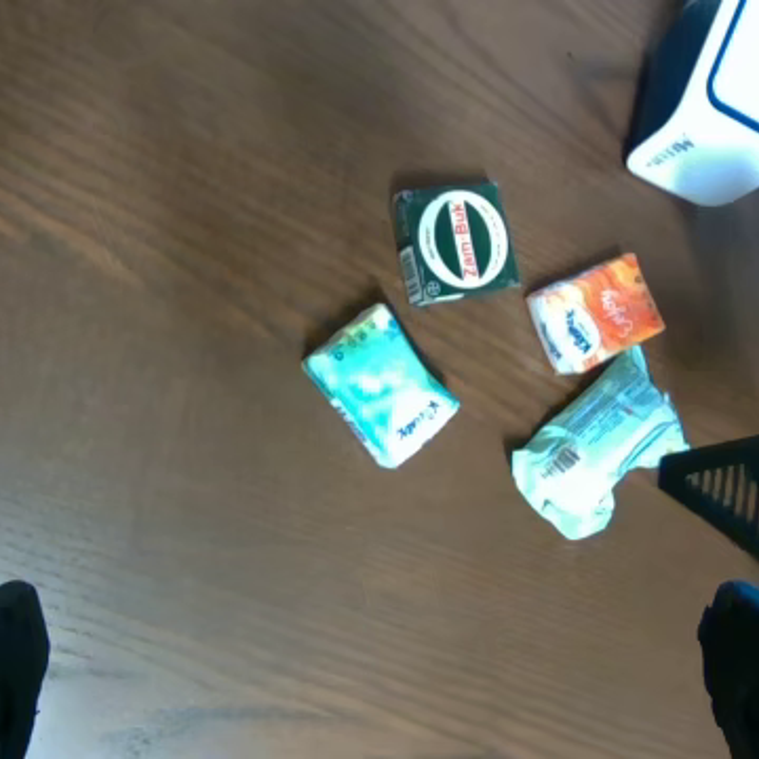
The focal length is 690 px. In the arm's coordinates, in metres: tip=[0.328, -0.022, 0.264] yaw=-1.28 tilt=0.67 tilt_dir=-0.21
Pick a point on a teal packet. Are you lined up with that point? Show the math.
Teal packet: pixel (374, 380)
Spot straight below the gripper: (172, 503)
Offset right in the picture ~ 0.095 m
Offset up in the picture ~ 0.064 m
Picture right, in the arm's axes = (cos(yaw), sin(yaw)) = (cos(-1.28), sin(-1.28)) = (0.287, -0.958)
Picture up, in the arm's axes = (-sin(yaw), cos(yaw)) = (0.958, 0.287)
Move = offset right * picture right + offset up * picture up = 0.095 * (0.287, -0.958) + 0.064 * (0.958, 0.287) = (0.089, -0.073) m
Target = tip + move = (0.328, -0.022) + (0.089, -0.073) = (0.417, -0.095) m
Length of the move = sqrt(0.089**2 + (-0.073)**2) = 0.115 m
Lined up (within 0.02 m)? 0.115 >= 0.02, so no
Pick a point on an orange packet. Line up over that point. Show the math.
Orange packet: pixel (595, 313)
Spot straight below the gripper: (172, 503)
Offset right in the picture ~ 0.237 m
Offset up in the picture ~ 0.113 m
Picture right, in the arm's axes = (cos(yaw), sin(yaw)) = (cos(-1.28), sin(-1.28)) = (0.287, -0.958)
Picture up, in the arm's axes = (-sin(yaw), cos(yaw)) = (0.958, 0.287)
Move = offset right * picture right + offset up * picture up = 0.237 * (0.287, -0.958) + 0.113 * (0.958, 0.287) = (0.176, -0.195) m
Target = tip + move = (0.328, -0.022) + (0.176, -0.195) = (0.504, -0.217) m
Length of the move = sqrt(0.176**2 + (-0.195)**2) = 0.263 m
Already lined up (within 0.02 m)? 0.263 >= 0.02, so no
